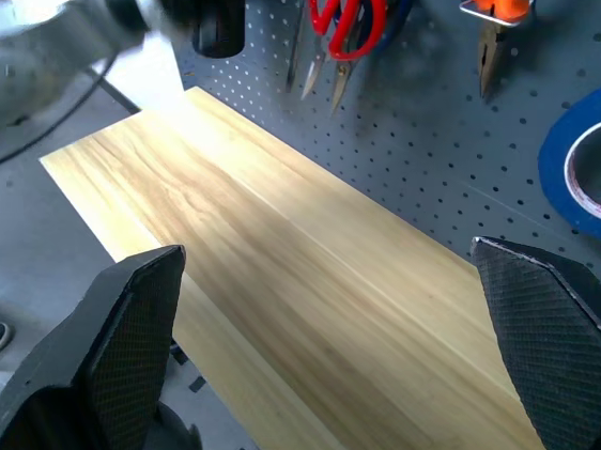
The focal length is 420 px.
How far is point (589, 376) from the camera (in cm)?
6.5
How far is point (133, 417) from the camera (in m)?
0.072
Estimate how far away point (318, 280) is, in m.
0.467
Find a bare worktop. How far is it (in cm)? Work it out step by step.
Pixel: (307, 315)
Opposite edges: (215, 390), (420, 232)
Apparent size = √((420 − 215)² + (390 − 232)²) = 259 px
Real size ≈ 28.9 cm
Distance = focal length × real size ÷ apparent size = 420 × 28.9 ÷ 259 = 46.9 cm
